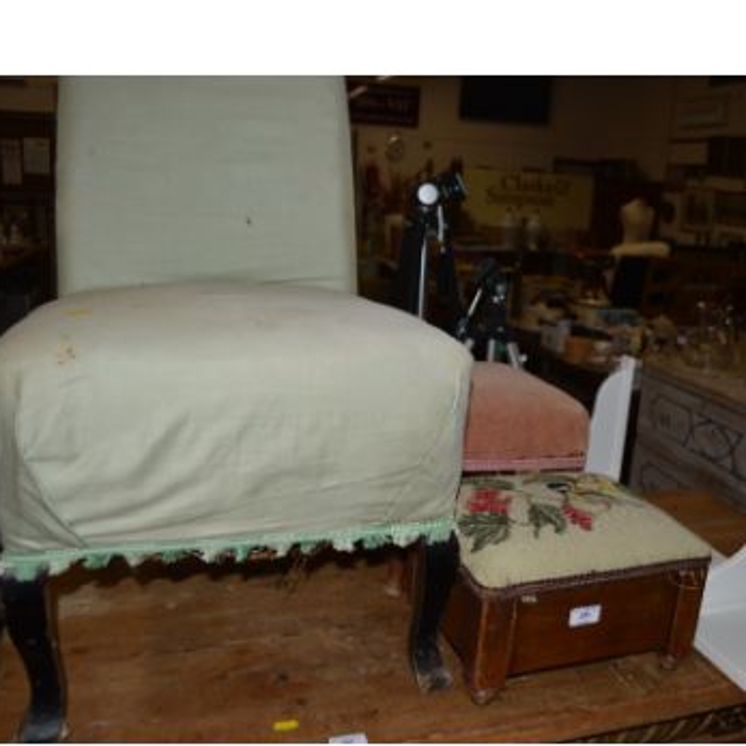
Prompt: Between the chair backrest seen at [203, 181] and the green fringe trim seen at [213, 547], what's the distance? I need it in mm. Number only.
Response: 526

